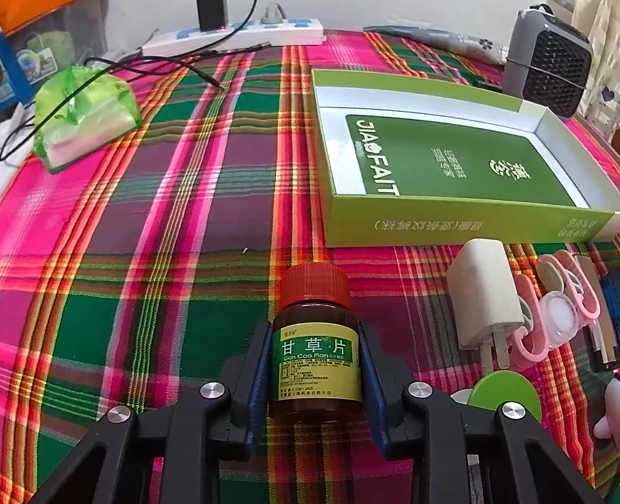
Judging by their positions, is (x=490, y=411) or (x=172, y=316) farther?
(x=172, y=316)

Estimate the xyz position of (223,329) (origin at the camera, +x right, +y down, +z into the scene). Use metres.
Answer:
(-0.037, 0.033, 0.128)

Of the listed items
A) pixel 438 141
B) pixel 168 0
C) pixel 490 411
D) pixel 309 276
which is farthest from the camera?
pixel 168 0

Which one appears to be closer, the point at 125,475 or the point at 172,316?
the point at 125,475

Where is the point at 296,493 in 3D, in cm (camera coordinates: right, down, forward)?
(-0.5, 8.7, 9.0)

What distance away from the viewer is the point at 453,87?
219mm

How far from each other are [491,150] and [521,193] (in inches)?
2.00

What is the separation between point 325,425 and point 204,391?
53 mm

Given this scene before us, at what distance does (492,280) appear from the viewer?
109mm

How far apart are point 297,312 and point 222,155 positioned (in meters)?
0.139

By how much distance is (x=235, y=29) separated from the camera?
0.340 metres

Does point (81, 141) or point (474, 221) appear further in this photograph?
point (81, 141)

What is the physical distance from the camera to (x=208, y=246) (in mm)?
154

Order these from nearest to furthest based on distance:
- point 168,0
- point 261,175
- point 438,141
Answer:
point 261,175, point 438,141, point 168,0

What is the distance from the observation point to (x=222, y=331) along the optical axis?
12.8 centimetres

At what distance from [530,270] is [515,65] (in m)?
0.254

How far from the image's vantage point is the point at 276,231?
16.0 centimetres

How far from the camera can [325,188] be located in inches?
5.63

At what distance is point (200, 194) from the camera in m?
0.176

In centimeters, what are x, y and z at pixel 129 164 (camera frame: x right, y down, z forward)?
(-13.1, -6.4, 19.7)

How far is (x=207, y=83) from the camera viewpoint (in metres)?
0.276

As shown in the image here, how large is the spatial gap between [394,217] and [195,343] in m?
0.103

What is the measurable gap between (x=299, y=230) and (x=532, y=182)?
190mm
